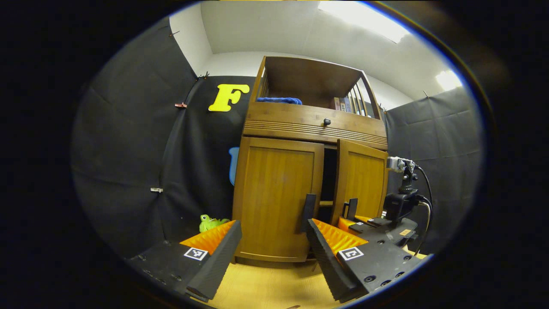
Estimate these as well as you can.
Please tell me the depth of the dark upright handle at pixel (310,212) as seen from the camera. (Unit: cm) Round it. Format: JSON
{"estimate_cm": 37}
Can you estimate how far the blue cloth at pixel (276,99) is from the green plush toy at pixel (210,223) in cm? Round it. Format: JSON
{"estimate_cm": 64}
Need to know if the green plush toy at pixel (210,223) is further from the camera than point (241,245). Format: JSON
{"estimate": true}
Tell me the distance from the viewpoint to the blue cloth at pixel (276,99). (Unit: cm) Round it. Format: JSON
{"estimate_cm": 53}
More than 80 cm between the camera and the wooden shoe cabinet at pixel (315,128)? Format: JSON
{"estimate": false}
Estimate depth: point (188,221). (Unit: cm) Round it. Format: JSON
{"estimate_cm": 73}
